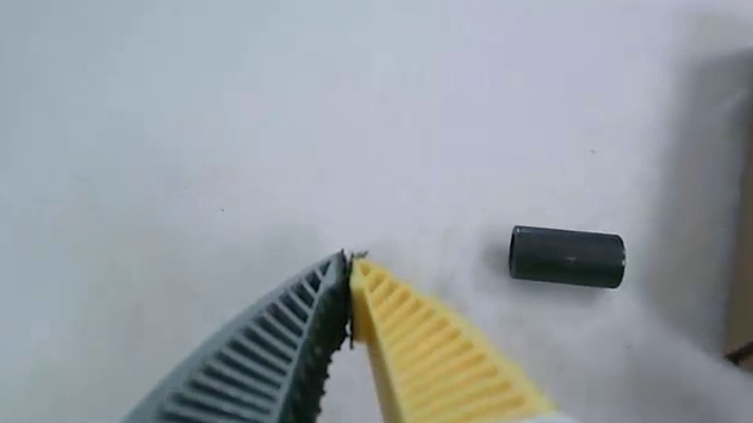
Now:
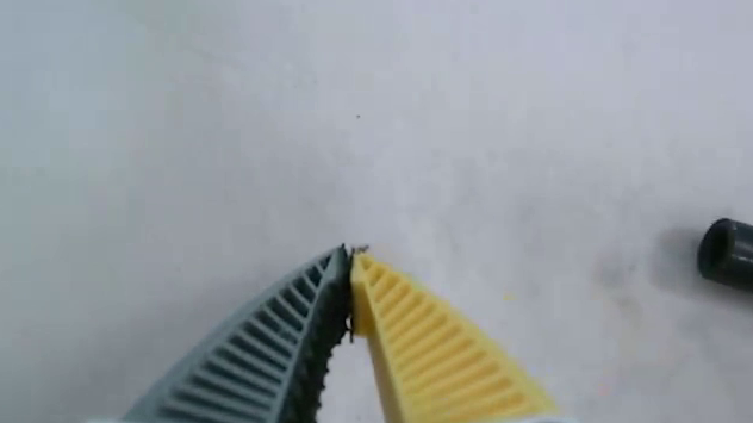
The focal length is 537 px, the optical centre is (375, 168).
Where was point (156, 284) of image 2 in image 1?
[55, 392]
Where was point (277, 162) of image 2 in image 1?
[160, 262]
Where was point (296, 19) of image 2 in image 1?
[170, 149]
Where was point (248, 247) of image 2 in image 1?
[138, 339]
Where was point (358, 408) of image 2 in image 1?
out of view
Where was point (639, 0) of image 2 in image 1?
[435, 78]
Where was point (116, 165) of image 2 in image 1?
[19, 296]
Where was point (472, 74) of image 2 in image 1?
[317, 157]
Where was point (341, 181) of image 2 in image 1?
[217, 264]
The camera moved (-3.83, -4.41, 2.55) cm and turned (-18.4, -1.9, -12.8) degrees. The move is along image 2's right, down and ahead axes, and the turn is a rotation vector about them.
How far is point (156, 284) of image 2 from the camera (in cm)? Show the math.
Match in image 1: (55, 392)
Lens distortion: small
Without the rotation = (55, 392) rotated by (18.4, 1.9, 12.8) degrees = (75, 140)
Disparity in y = 140 - 284 = -144 px
Pixels from centre = 140 - 168 = -28 px
Depth = (focal length · move down - pixels from centre · move ahead) / disparity = (537 · (-4.41) - (-28) · 2.55) / (-144) = (-2368.17 - (-71.4)) / (-144) = -2296.77 / (-144) = 15.9 cm
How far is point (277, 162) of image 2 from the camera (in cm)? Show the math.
Match in image 1: (160, 262)
Lens distortion: small
Without the rotation = (160, 262) rotated by (18.4, 1.9, 12.8) degrees = (182, 41)
Disparity in y = 41 - 162 = -121 px
Pixels from centre = 41 - 168 = -127 px
Depth = (focal length · move down - pixels from centre · move ahead) / disparity = (537 · (-4.41) - (-127) · 2.55) / (-121) = (-2368.17 - (-323.85)) / (-121) = -2044.32 / (-121) = 16.9 cm
